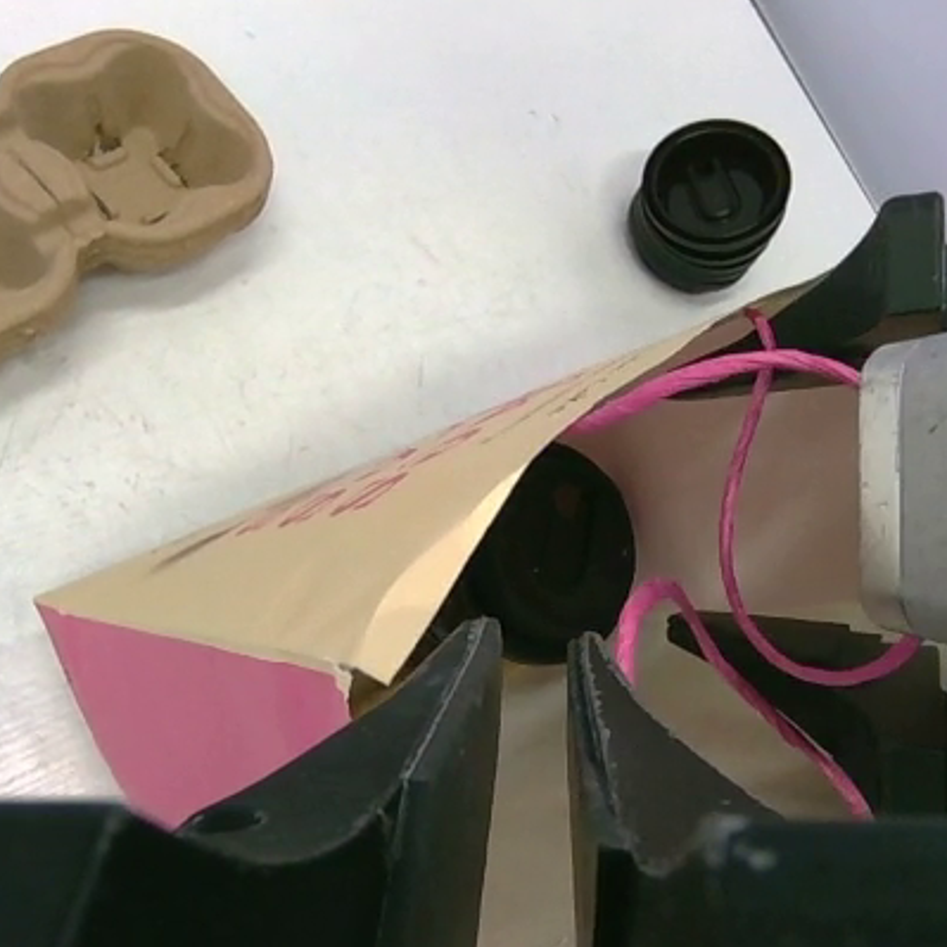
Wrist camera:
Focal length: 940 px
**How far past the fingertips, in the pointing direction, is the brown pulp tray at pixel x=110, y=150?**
Approx. 35.4 cm.

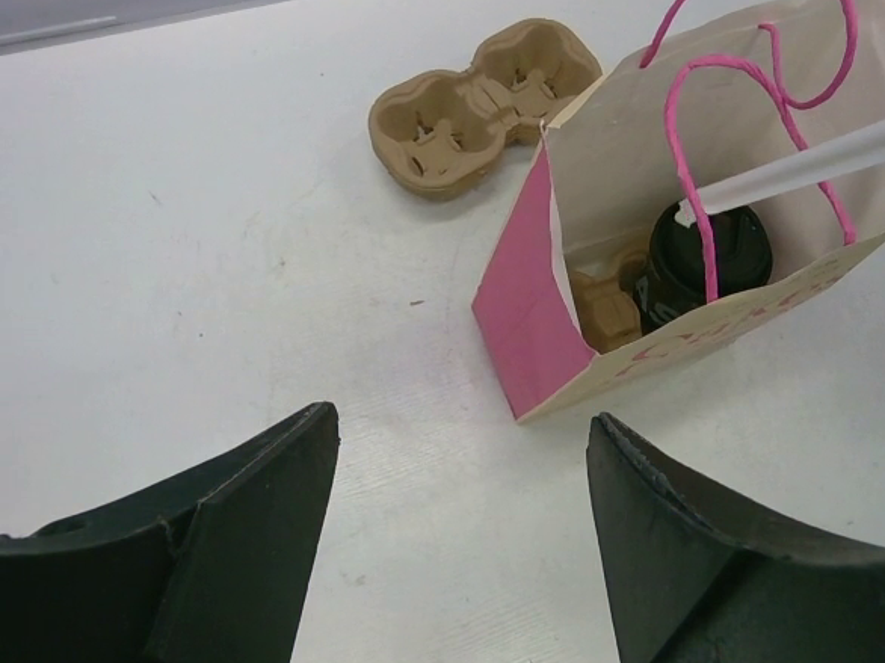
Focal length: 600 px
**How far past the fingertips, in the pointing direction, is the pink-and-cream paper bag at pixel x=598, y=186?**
Approx. 25.6 cm.

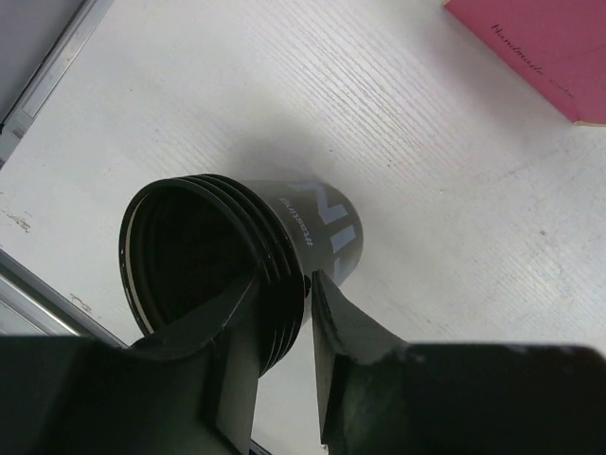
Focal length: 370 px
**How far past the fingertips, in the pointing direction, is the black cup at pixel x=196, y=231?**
Approx. 3.4 cm.

